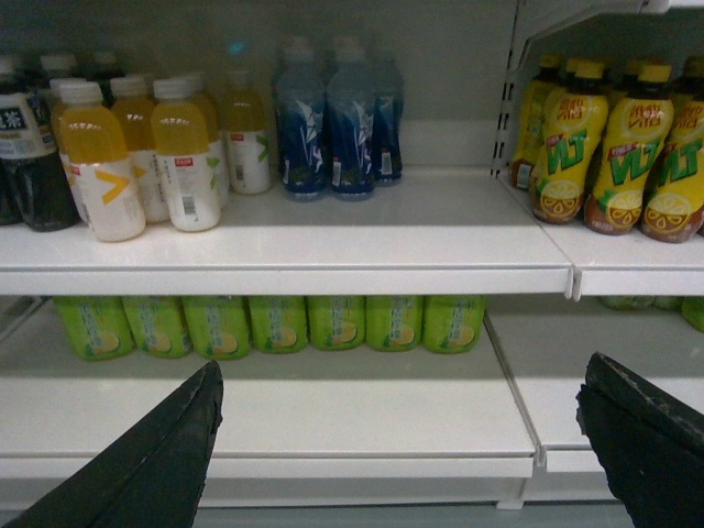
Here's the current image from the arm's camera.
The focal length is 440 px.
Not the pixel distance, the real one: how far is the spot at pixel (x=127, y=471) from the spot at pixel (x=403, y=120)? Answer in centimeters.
75.5 cm.
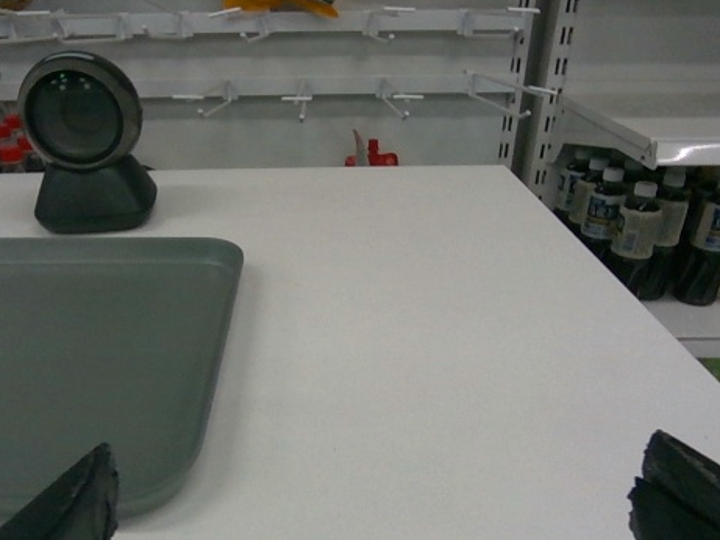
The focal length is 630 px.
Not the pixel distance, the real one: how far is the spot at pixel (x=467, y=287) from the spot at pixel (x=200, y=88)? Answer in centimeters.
81.9 cm.
